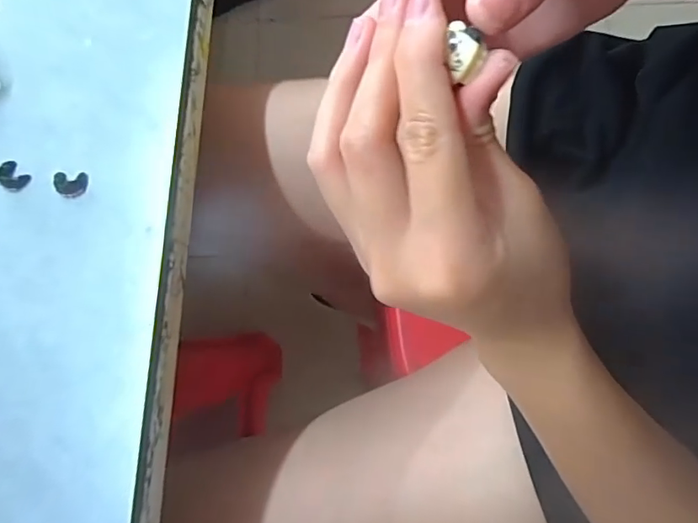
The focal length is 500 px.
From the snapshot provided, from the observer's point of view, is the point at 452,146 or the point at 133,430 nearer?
the point at 452,146

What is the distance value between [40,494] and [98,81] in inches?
8.42

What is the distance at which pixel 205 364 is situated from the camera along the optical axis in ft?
2.619

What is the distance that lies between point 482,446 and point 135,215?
25.2 centimetres

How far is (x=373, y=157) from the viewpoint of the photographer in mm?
146

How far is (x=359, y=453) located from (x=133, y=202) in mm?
208

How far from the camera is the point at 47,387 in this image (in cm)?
25.1

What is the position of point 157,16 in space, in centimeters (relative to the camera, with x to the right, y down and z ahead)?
(-11.2, -14.4, 28.8)

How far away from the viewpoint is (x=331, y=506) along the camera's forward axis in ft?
1.035

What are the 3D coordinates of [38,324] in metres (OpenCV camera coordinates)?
(-0.156, 0.031, 0.257)

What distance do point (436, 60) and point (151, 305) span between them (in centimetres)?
19.1

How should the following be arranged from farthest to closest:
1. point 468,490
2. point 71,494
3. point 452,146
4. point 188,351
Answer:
point 188,351 > point 468,490 > point 71,494 > point 452,146

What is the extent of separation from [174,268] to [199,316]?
0.959 m

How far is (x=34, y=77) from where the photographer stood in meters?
0.284

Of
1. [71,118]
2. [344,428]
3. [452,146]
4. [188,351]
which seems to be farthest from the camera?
[188,351]

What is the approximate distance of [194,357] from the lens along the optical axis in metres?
0.800

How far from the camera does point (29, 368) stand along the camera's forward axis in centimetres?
25.3

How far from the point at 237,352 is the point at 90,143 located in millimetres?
637

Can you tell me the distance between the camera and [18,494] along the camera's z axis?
245 mm

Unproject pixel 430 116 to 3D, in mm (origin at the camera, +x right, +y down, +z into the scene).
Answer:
(23, -41, 137)

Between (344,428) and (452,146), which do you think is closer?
(452,146)

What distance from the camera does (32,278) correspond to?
0.262 meters

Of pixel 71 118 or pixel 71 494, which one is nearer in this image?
pixel 71 494
